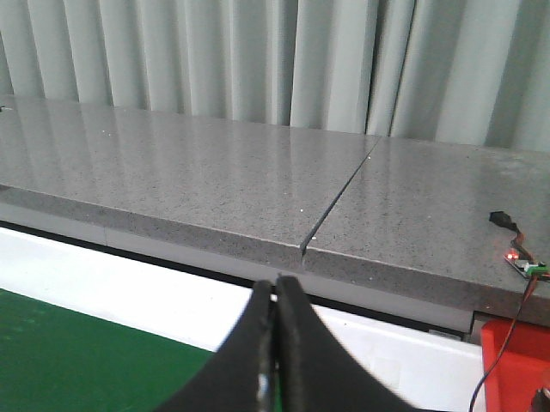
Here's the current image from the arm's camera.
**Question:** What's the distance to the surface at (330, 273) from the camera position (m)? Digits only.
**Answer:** 0.574

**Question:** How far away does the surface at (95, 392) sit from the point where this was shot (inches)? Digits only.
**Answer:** 15.3

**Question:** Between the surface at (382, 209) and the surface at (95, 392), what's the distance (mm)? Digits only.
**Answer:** 477

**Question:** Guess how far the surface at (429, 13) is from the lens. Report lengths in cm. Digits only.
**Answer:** 97.4

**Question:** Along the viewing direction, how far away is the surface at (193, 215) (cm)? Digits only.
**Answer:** 65.6

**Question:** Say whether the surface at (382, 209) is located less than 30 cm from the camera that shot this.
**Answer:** no

